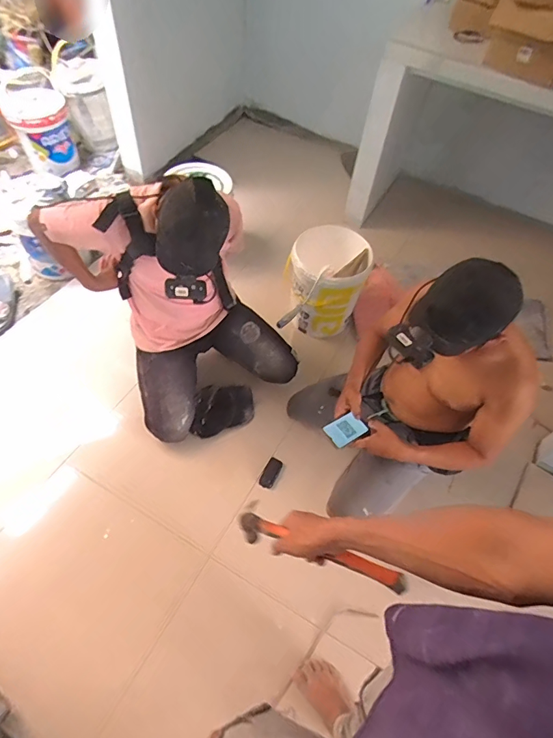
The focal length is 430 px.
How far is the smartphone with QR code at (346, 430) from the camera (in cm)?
117.2
